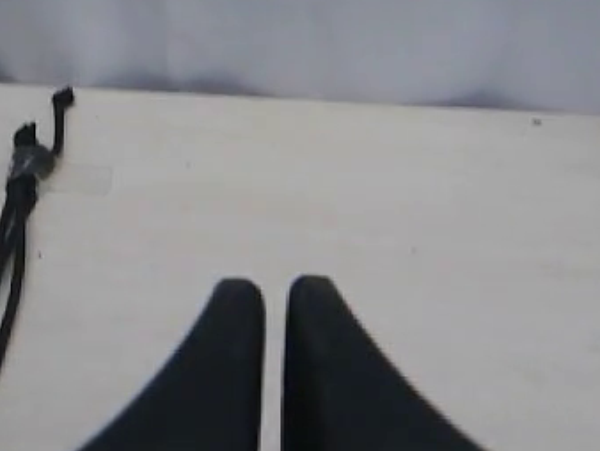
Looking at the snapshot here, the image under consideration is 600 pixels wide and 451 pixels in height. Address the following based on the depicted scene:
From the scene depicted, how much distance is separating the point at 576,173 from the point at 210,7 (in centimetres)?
30.7

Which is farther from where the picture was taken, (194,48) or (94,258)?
(194,48)

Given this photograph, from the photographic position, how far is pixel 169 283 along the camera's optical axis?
574 millimetres

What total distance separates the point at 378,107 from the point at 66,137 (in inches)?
10.10

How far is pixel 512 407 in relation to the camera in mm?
513

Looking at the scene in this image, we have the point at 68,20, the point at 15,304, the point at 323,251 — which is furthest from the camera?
the point at 68,20

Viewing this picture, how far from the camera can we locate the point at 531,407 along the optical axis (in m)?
0.513

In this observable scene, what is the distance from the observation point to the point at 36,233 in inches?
23.84

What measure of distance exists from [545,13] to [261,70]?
0.228m

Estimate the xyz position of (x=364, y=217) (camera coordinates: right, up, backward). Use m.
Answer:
(0.046, 0.006, -0.625)

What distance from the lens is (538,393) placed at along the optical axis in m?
0.520

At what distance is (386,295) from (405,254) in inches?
1.62

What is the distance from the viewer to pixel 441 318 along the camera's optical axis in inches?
21.98

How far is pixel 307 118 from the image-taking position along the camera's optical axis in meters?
0.713

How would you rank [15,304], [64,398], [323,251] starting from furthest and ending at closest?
1. [323,251]
2. [15,304]
3. [64,398]

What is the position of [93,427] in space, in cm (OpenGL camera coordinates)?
(-11.5, -11.1, -49.5)

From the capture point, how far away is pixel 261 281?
1.893 ft

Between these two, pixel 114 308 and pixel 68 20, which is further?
pixel 68 20

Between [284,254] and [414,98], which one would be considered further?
[414,98]

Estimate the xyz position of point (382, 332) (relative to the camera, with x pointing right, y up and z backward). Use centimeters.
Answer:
(5.0, -6.5, -54.9)

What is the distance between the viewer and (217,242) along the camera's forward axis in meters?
0.604

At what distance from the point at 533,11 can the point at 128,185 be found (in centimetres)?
33.3
